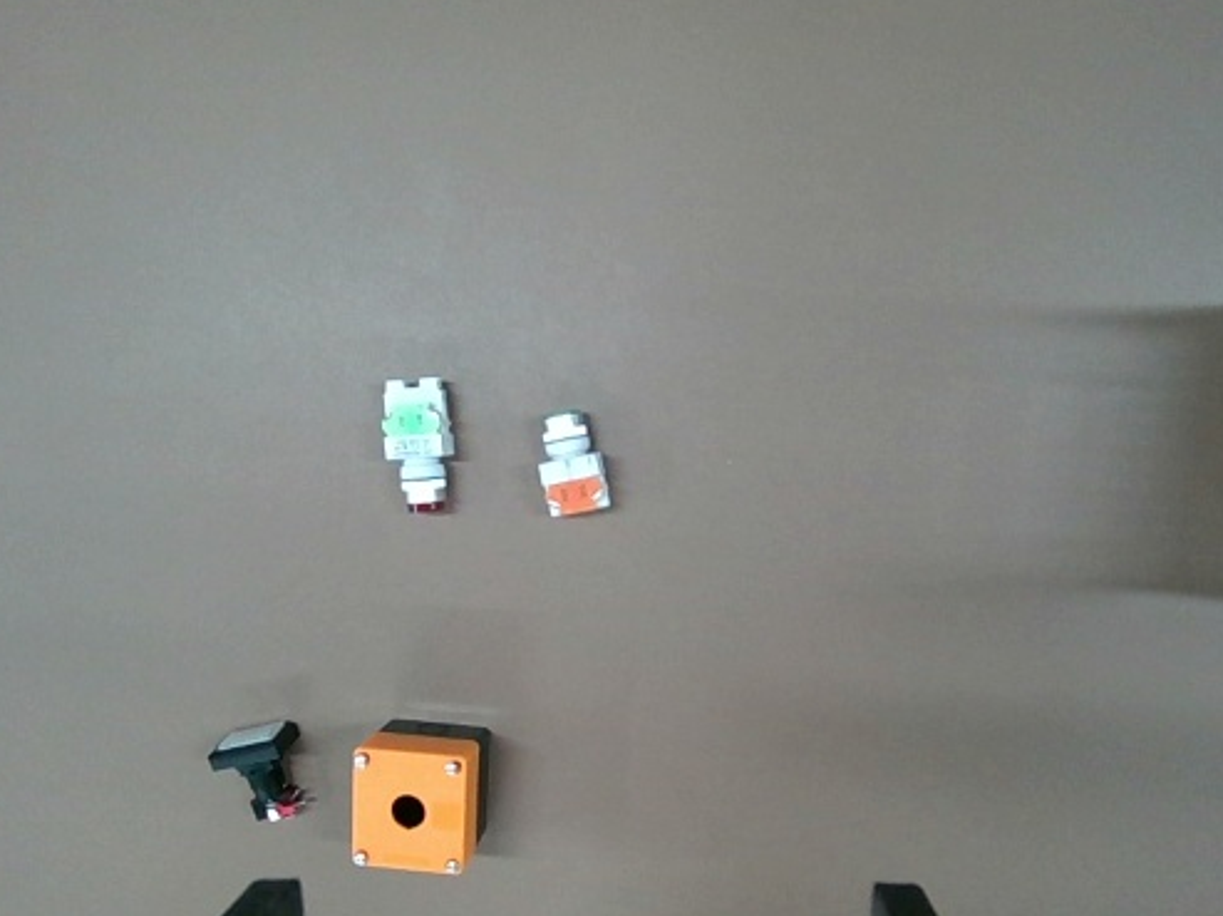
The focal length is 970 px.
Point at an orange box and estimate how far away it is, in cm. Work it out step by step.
Location: (422, 773)
Edge pixels: (415, 869), (422, 723)
Size in the image = √((422 - 415)² + (869 - 723)²) = 146 px
Actual size ≈ 9.2 cm
Depth = focal length × actual size / size in the image = 970 × 9.2 / 146 = 61.1 cm
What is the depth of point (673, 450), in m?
0.612
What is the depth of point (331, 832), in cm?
66.6
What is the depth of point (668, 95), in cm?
58.1
